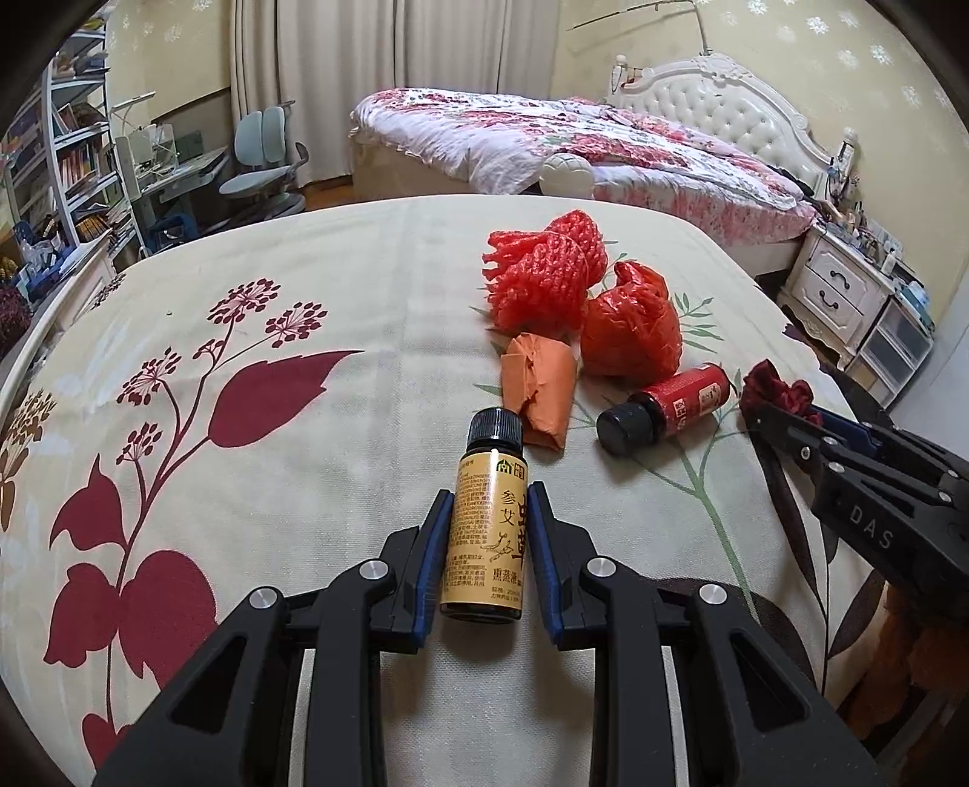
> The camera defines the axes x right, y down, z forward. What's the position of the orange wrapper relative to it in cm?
2.2, -1.6, 15.1
